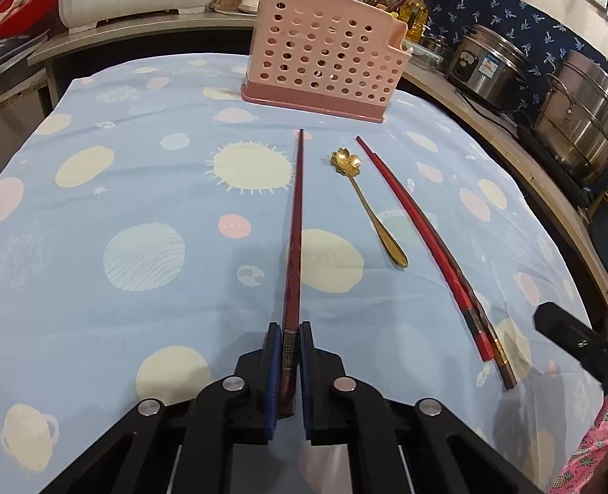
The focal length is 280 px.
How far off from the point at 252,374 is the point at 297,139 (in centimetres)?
21.1

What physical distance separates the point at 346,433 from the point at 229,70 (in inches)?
16.69

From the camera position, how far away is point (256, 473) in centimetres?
8.4

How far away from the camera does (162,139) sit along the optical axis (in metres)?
0.20

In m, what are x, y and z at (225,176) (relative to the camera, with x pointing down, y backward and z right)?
(-0.050, -0.186, -0.055)

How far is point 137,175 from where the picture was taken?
0.17 meters

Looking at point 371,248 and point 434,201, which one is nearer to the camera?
point 371,248

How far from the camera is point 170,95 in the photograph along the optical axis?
9.88 inches

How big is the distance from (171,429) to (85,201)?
0.16 meters

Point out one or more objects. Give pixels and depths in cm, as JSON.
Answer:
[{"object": "rice cooker", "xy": [487, 65], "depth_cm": 56.0}, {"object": "dark red chopstick", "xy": [295, 236], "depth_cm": 16.7}, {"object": "table cloth", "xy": [108, 200], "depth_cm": 14.7}, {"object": "gold flower-bowl spoon", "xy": [367, 206], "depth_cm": 20.6}, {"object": "pink perforated utensil basket", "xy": [324, 56], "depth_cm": 24.6}]

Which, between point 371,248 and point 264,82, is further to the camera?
point 264,82

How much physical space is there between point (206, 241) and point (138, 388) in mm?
87

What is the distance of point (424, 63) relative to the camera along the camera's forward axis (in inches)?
26.21

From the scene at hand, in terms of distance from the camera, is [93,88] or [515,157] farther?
[515,157]

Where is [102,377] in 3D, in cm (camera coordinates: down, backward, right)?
(5.7, -8.9, -8.9)

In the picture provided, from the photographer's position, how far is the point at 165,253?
0.14 metres

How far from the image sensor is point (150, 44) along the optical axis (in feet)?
1.28

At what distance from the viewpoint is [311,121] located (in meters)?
0.27
